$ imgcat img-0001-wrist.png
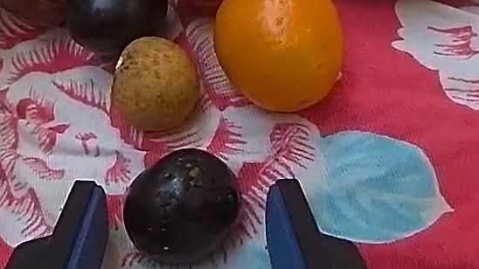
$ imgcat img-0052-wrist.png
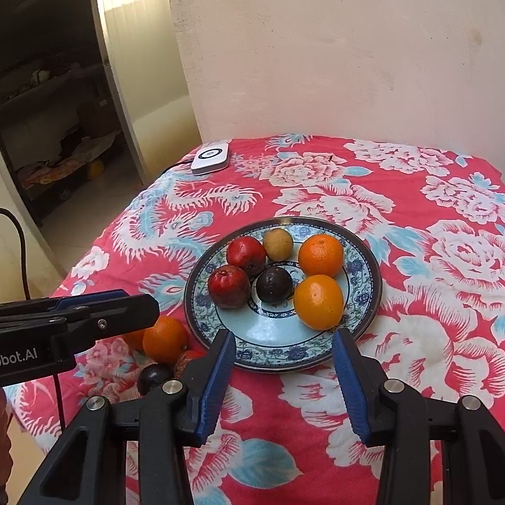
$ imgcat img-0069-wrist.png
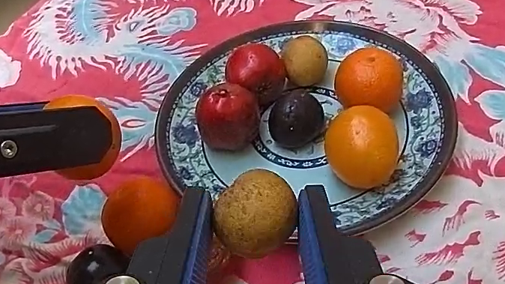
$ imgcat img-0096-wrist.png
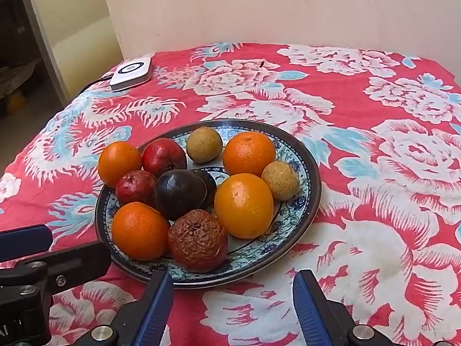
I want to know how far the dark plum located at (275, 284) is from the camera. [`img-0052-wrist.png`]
The z-distance from the camera to the dark plum located at (275, 284) is 0.187 m.
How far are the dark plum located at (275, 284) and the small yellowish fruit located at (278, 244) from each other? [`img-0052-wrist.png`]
The distance of the dark plum located at (275, 284) from the small yellowish fruit located at (278, 244) is about 0.041 m.
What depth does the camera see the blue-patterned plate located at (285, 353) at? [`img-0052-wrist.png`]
The blue-patterned plate located at (285, 353) lies at roughly 0.165 m from the camera.
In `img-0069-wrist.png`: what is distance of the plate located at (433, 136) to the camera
From where the picture was taken, the plate located at (433, 136) is about 0.207 m away.
